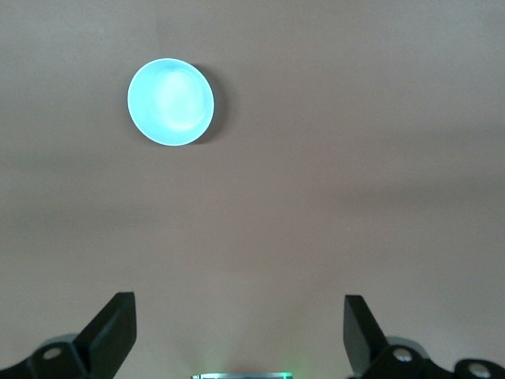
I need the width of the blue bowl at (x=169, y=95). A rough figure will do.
roughly 0.12 meters
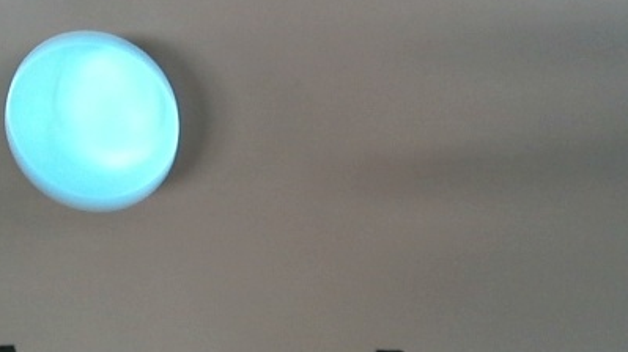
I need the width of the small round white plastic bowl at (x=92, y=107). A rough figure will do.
roughly 0.12 meters
